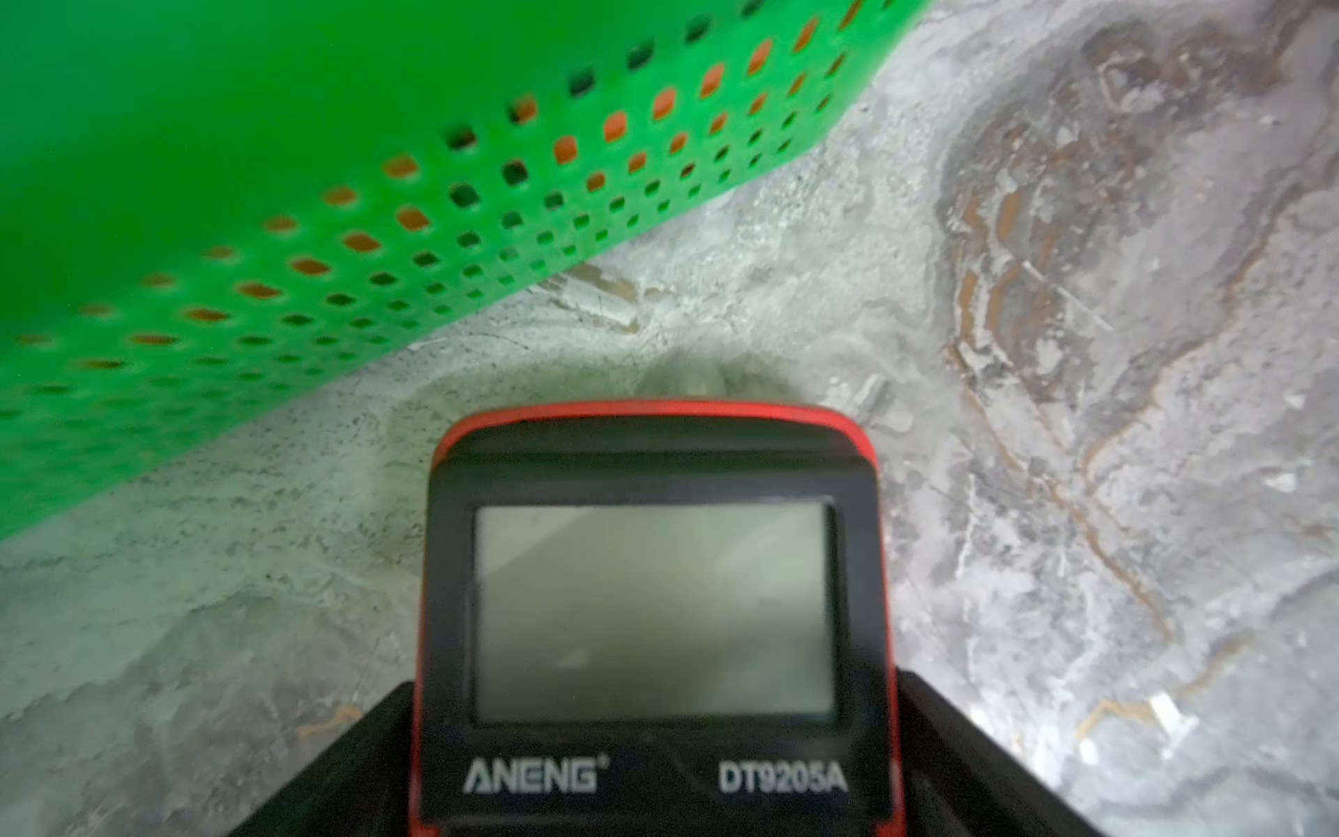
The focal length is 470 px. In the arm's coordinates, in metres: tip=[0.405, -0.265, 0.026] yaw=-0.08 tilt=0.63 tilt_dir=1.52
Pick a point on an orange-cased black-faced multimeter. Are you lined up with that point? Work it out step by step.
Orange-cased black-faced multimeter: pixel (657, 681)
Where the gripper would land if lowered straight down: (658, 693)
Gap right in the picture ≈ 0.001 m
Gap up in the picture ≈ 0.009 m
Picture right, in the arm's axes = (cos(yaw), sin(yaw)) = (cos(-0.08), sin(-0.08)) = (0.997, -0.080)
Picture up, in the arm's axes = (-sin(yaw), cos(yaw)) = (0.080, 0.997)
Move = gap right * picture right + gap up * picture up = 0.001 * (0.997, -0.080) + 0.009 * (0.080, 0.997) = (0.002, 0.009) m
Target = tip + move = (0.405, -0.265) + (0.002, 0.009) = (0.407, -0.256) m
Distance to move = sqrt(0.002^2 + 0.009^2) = 0.009 m
Lined up (within 0.02 m)? 0.009 < 0.02, so yes
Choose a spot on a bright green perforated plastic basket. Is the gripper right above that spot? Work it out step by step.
Bright green perforated plastic basket: pixel (402, 152)
Where the gripper would land if lowered straight down: (658, 693)
Gap right in the picture ≈ -0.027 m
Gap up in the picture ≈ 0.072 m
Picture right, in the arm's axes = (cos(yaw), sin(yaw)) = (cos(-0.08), sin(-0.08)) = (0.997, -0.080)
Picture up, in the arm's axes = (-sin(yaw), cos(yaw)) = (0.080, 0.997)
Move = gap right * picture right + gap up * picture up = -0.027 * (0.997, -0.080) + 0.072 * (0.080, 0.997) = (-0.021, 0.074) m
Target = tip + move = (0.405, -0.265) + (-0.021, 0.074) = (0.384, -0.191) m
Distance to move = sqrt((-0.021)^2 + 0.074^2) = 0.077 m
Lined up (within 0.02 m)? 0.077 >= 0.02, so no
